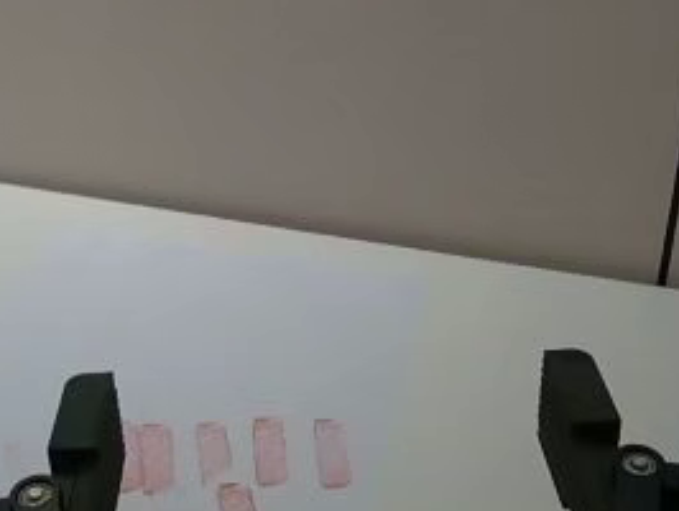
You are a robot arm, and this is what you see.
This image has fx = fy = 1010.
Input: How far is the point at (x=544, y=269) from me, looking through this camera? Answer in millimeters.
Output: Close to 559 millimetres.
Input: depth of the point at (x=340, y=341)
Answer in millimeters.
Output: Somewhere near 488 millimetres.
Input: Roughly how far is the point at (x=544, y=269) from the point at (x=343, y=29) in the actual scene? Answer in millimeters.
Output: Roughly 171 millimetres.
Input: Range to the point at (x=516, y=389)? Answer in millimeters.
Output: Roughly 463 millimetres.
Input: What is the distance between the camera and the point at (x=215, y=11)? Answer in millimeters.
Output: I'd say 530 millimetres.
